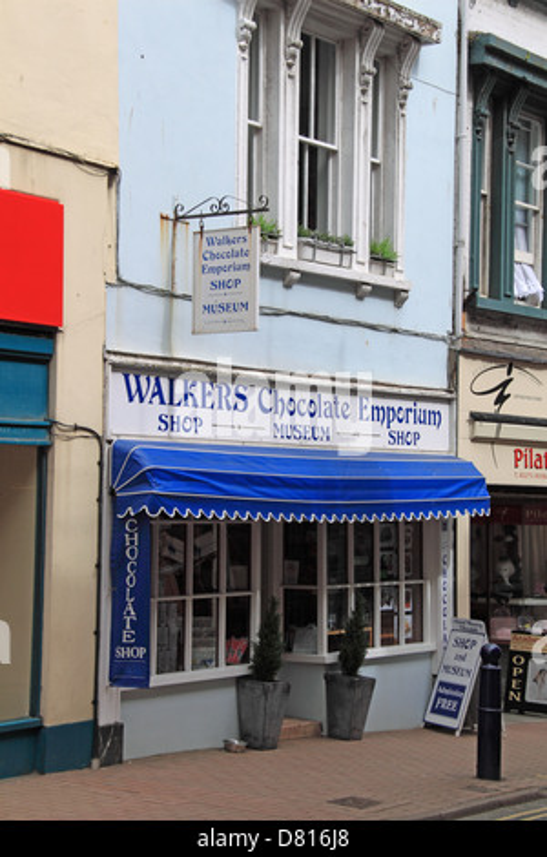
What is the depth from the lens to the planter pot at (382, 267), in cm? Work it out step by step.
Opposite edges: (369, 265), (395, 270)
Real span across the line of sight ≈ 29.7 cm
Span in the image = √((395 − 369)² + (270 − 265)²) = 26 px
Focal length ≈ 1310 px
Depth = focal length × real span / span in the image = 1310 × 29.7 / 26 = 1496.4 cm
